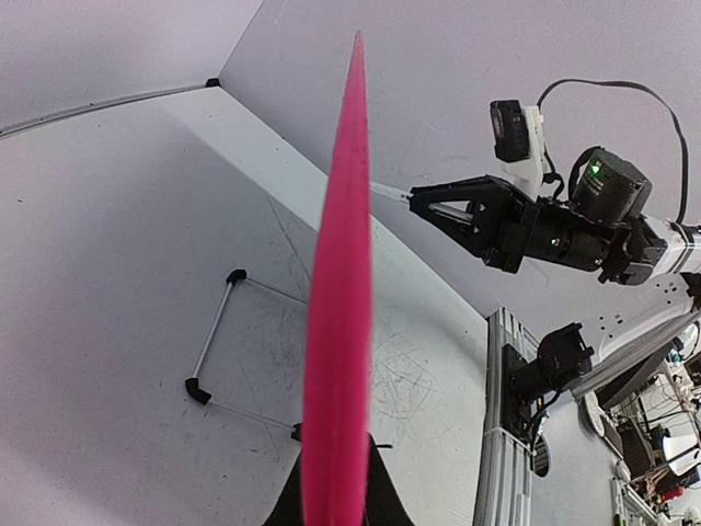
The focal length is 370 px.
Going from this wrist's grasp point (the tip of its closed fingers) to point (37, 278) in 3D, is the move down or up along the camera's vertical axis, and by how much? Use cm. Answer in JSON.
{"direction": "up", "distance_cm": 3.3}

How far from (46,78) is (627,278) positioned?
0.696 m

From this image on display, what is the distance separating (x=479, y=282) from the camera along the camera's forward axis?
2.303 ft

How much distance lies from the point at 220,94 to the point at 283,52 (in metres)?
0.143

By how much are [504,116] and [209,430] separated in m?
0.358

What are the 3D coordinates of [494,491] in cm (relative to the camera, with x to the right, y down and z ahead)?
(19.7, 30.2, 38.6)

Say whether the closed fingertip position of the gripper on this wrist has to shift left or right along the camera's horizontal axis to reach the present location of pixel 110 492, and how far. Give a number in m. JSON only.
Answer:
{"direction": "left", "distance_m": 0.161}

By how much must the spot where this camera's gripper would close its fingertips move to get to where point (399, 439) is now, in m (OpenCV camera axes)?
(0.064, 0.153, 0.285)

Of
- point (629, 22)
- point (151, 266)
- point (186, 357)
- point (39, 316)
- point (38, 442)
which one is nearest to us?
point (38, 442)

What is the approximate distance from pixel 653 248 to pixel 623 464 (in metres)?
0.746

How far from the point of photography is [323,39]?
593 mm

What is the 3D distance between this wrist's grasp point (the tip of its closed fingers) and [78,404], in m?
0.235

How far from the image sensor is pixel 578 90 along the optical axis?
1.604ft

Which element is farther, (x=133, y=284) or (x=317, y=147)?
(x=317, y=147)

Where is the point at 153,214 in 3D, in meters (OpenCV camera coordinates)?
(-0.205, -0.046, 0.372)

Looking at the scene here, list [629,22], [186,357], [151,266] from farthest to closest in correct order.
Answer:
1. [629,22]
2. [151,266]
3. [186,357]

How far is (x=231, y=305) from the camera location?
0.365 meters

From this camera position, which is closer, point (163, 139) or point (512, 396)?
point (163, 139)

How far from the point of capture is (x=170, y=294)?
327 mm

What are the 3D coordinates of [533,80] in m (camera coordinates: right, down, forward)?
(0.317, -0.288, 0.511)

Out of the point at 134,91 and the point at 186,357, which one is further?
the point at 134,91

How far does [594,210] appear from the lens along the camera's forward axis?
0.281 metres

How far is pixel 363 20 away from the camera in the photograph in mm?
556

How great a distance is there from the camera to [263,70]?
2.140ft

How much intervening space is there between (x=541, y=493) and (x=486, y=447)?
14.7cm

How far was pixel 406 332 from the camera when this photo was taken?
1.682 ft

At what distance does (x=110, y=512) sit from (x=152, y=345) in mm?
144
